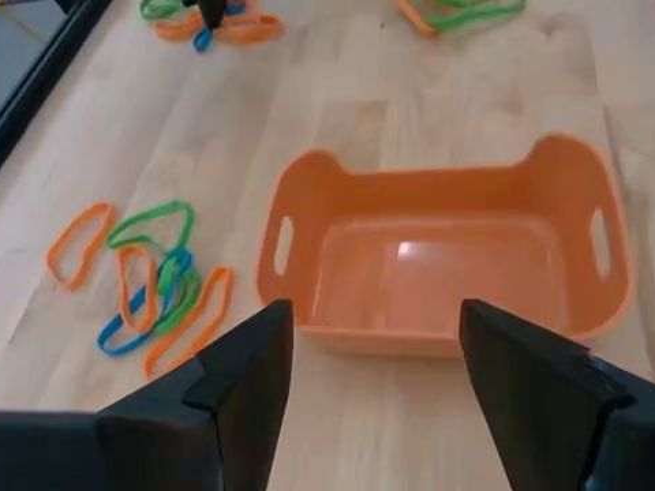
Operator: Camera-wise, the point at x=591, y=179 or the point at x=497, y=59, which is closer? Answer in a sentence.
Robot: It's the point at x=591, y=179.
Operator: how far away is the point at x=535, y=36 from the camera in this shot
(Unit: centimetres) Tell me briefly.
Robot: About 32.2 cm from the camera.
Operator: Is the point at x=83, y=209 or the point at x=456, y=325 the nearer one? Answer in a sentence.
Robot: The point at x=456, y=325 is the nearer one.
